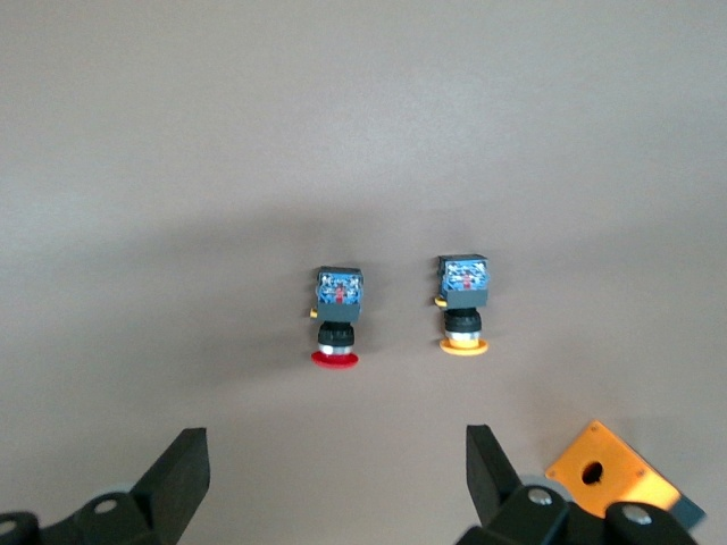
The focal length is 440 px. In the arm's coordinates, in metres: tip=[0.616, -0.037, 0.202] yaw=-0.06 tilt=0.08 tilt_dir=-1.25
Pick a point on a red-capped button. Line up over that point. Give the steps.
Red-capped button: at (336, 319)
Going straight down, the gripper lands at: (343, 309)
Gap right in the image ~ -0.005 m
Gap up in the image ~ -0.008 m
Image right, in the arm's axes = (cos(yaw), sin(yaw)) = (cos(-0.06), sin(-0.06)) = (0.998, -0.060)
Image up, in the arm's axes = (-sin(yaw), cos(yaw)) = (0.060, 0.998)
Move = gap right * image right + gap up * image up = -0.005 * (0.998, -0.060) + (-0.008) * (0.060, 0.998) = (-0.005, -0.008) m
Target = tip + move = (0.616, -0.037) + (-0.005, -0.008) = (0.611, -0.045) m
Distance to move = sqrt((-0.005)**2 + (-0.008)**2) = 0.009 m
Already lined up (within 0.02 m)? 0.009 < 0.02, so yes
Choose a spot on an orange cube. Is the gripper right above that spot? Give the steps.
Orange cube: at (613, 477)
Going straight down, the gripper lands at: (343, 309)
Gap right in the image ~ 0.215 m
Gap up in the image ~ -0.136 m
Image right, in the arm's axes = (cos(yaw), sin(yaw)) = (cos(-0.06), sin(-0.06)) = (0.998, -0.060)
Image up, in the arm's axes = (-sin(yaw), cos(yaw)) = (0.060, 0.998)
Move = gap right * image right + gap up * image up = 0.215 * (0.998, -0.060) + (-0.136) * (0.060, 0.998) = (0.206, -0.149) m
Target = tip + move = (0.616, -0.037) + (0.206, -0.149) = (0.822, -0.186) m
Distance to move = sqrt(0.206**2 + (-0.149)**2) = 0.254 m
Lined up (within 0.02 m)? 0.254 >= 0.02, so no
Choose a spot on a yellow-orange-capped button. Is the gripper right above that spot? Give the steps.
Yellow-orange-capped button: at (464, 309)
Going straight down, the gripper lands at: (343, 309)
Gap right in the image ~ 0.095 m
Gap up in the image ~ -0.002 m
Image right, in the arm's axes = (cos(yaw), sin(yaw)) = (cos(-0.06), sin(-0.06)) = (0.998, -0.060)
Image up, in the arm's axes = (-sin(yaw), cos(yaw)) = (0.060, 0.998)
Move = gap right * image right + gap up * image up = 0.095 * (0.998, -0.060) + (-0.002) * (0.060, 0.998) = (0.095, -0.008) m
Target = tip + move = (0.616, -0.037) + (0.095, -0.008) = (0.711, -0.045) m
Distance to move = sqrt(0.095**2 + (-0.008)**2) = 0.095 m
Lined up (within 0.02 m)? 0.095 >= 0.02, so no
